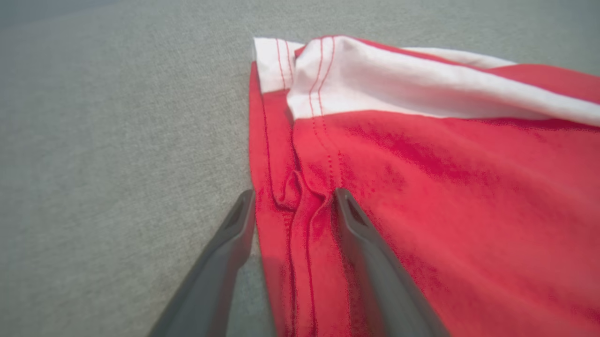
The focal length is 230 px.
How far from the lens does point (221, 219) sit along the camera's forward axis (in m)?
0.099

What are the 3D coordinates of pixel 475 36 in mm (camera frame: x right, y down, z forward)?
(146, -119, 185)

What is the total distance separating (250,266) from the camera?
0.315 ft

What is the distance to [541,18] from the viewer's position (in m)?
0.228

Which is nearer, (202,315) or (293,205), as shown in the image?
(202,315)

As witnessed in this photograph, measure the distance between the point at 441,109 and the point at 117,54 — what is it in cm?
18.8

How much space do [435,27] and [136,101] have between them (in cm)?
22.1

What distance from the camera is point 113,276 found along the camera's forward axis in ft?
0.281

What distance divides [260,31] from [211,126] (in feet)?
0.270

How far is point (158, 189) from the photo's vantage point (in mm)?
101

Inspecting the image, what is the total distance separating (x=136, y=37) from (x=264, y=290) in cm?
16.8

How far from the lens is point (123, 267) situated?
8.7cm

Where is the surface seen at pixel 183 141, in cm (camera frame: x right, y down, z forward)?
(-5.7, -1.8, 11.1)

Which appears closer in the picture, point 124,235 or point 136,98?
point 124,235

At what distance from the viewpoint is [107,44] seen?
5.31 inches

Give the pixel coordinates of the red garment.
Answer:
(446, 197)

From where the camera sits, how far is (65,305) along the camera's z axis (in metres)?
0.080

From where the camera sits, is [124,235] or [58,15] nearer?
[124,235]
